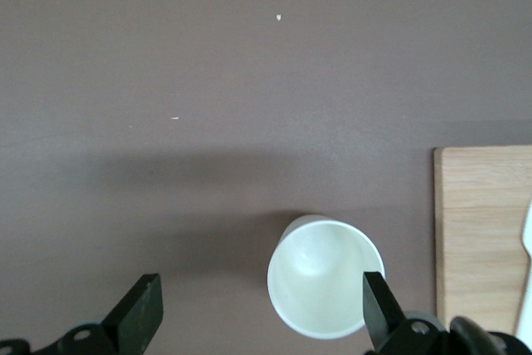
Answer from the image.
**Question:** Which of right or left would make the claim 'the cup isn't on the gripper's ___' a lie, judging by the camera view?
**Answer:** Right

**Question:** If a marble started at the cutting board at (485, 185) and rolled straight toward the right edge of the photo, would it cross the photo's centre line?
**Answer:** No

